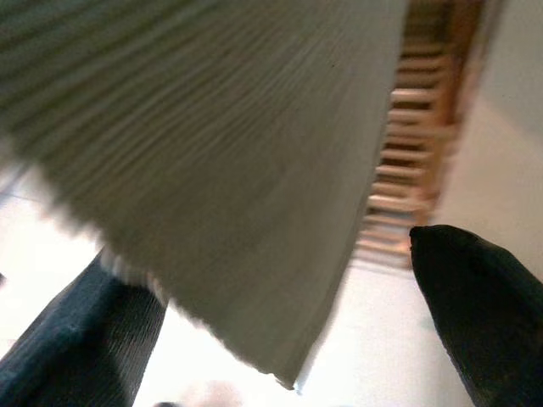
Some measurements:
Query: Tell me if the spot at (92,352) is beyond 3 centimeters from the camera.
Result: yep
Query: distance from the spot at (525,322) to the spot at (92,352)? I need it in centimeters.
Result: approximately 7.6 centimeters
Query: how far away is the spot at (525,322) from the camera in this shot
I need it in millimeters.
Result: approximately 61 millimeters
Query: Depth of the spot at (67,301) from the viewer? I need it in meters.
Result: approximately 0.062 meters
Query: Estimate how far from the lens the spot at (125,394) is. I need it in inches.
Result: approximately 2.7 inches
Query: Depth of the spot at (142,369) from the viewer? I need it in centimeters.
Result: approximately 7.6 centimeters
